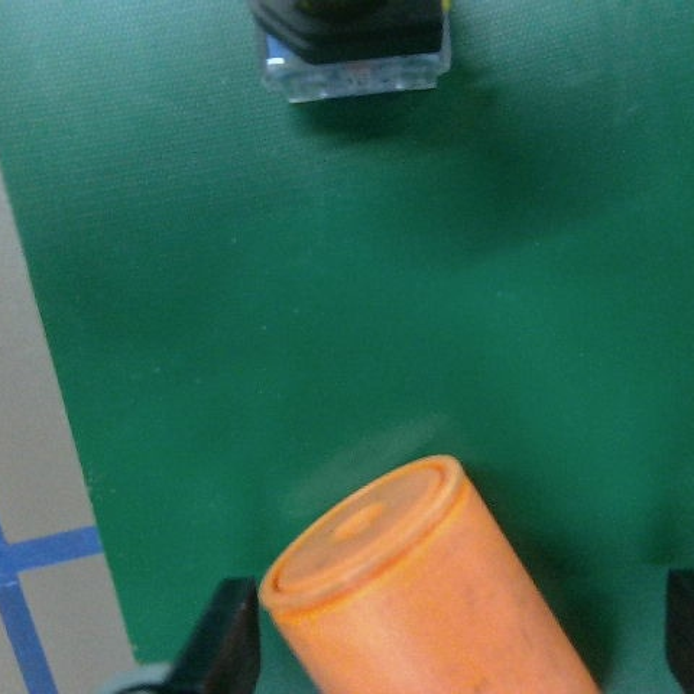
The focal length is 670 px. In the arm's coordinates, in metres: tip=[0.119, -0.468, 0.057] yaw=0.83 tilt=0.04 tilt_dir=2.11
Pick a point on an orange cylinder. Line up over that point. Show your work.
Orange cylinder: at (402, 593)
Where the gripper would land: (457, 589)
Gap right in the picture ≈ -0.013 m
Gap up in the picture ≈ 0.018 m
Picture right, in the arm's axes = (cos(yaw), sin(yaw)) = (cos(0.83), sin(0.83)) = (0.675, 0.738)
Picture up, in the arm's axes = (-sin(yaw), cos(yaw)) = (-0.738, 0.675)
Move = gap right · picture right + gap up · picture up = -0.013 · (0.675, 0.738) + 0.018 · (-0.738, 0.675) = (-0.022, 0.003) m
Target = tip + move = (0.119, -0.468) + (-0.022, 0.003) = (0.097, -0.465) m
Length of the move = √((-0.022)² + 0.003²) = 0.022 m
Already lined up (within 0.02 m)? 0.022 ≥ 0.02, so no
